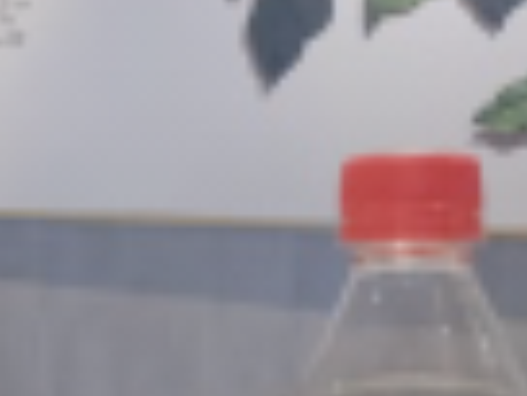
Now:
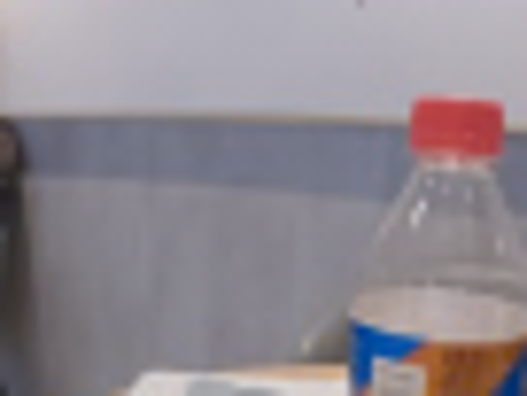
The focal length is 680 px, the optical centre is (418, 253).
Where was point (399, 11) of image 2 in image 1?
[304, 105]
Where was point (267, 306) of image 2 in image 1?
out of view
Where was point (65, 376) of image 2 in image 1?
out of view
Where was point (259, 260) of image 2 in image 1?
[162, 370]
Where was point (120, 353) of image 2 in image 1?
out of view
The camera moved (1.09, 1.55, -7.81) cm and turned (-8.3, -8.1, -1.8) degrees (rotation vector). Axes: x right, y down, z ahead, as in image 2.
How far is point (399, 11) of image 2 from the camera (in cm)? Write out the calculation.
Same point in image 1: (304, 105)
Lens distortion: too large to triangulate
Depth by eye ≈ 133.1 cm
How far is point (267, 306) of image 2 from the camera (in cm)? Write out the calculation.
Same point in image 1: out of view, so can't triangulate
Depth by eye ≈ 159.0 cm
